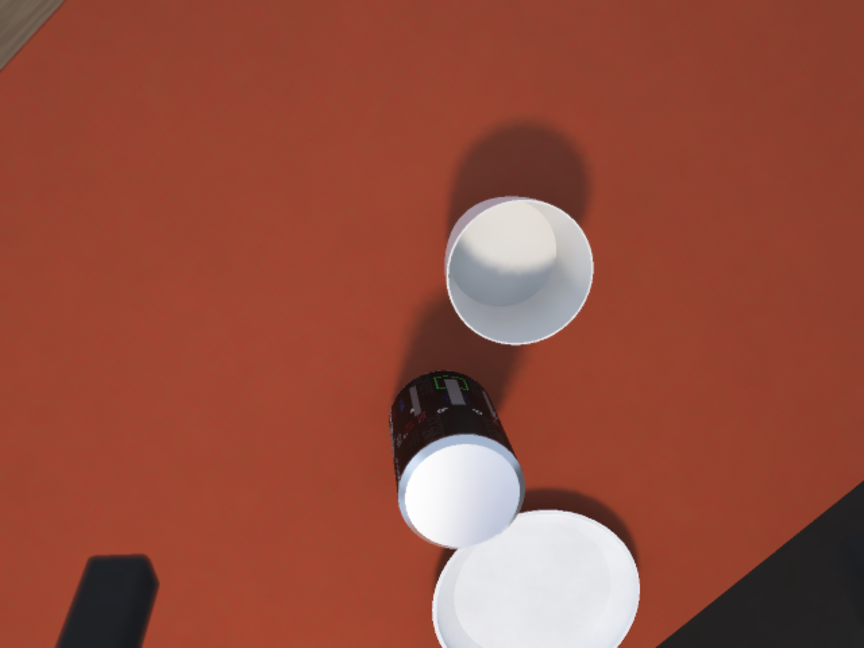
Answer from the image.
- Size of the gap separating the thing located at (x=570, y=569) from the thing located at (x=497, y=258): 147 mm
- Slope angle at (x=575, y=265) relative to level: 83°
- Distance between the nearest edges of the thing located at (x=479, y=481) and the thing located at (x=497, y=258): 44 mm
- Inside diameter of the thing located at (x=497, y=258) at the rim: 86 mm
